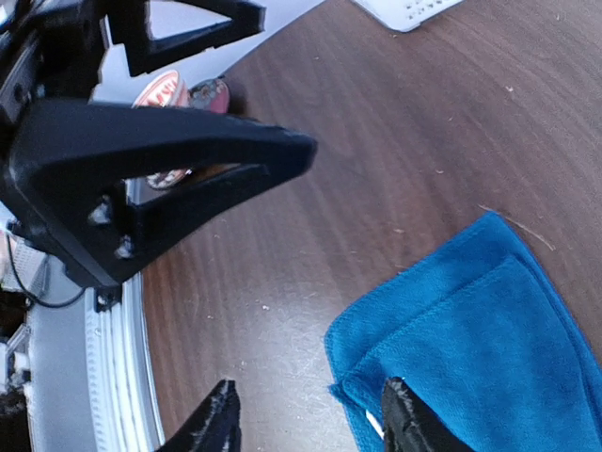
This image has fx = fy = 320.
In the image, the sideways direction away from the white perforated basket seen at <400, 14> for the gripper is left.
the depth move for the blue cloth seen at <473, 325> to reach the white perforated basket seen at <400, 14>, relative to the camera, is farther
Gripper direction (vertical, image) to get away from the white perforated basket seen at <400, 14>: down.
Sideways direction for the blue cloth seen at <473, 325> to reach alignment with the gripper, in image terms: left.
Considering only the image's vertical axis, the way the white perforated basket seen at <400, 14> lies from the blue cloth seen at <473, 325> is up.
